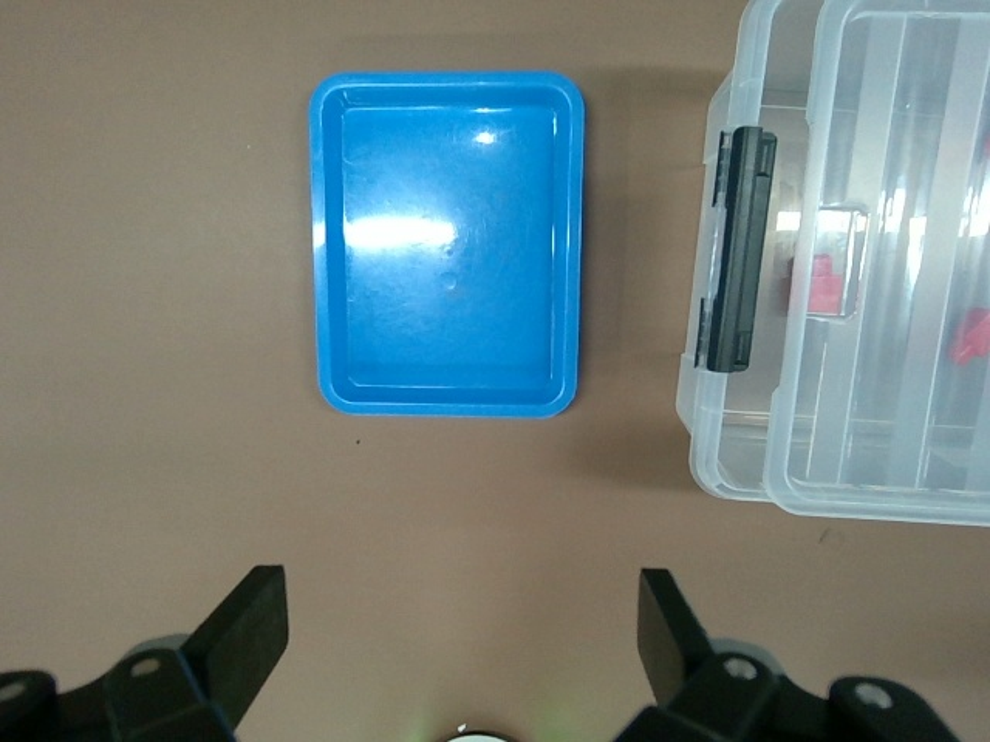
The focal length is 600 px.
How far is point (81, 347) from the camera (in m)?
0.644
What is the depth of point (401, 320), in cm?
62.8
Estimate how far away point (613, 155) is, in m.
0.595
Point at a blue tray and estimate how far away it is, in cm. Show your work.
Pixel: (449, 170)
Edge pixels: (447, 73), (447, 413)
Size in the image = 413 - 73 = 340 px
Real size: about 32.9 cm
Distance = focal length * real size / size in the image = 600 * 32.9 / 340 = 58.1 cm
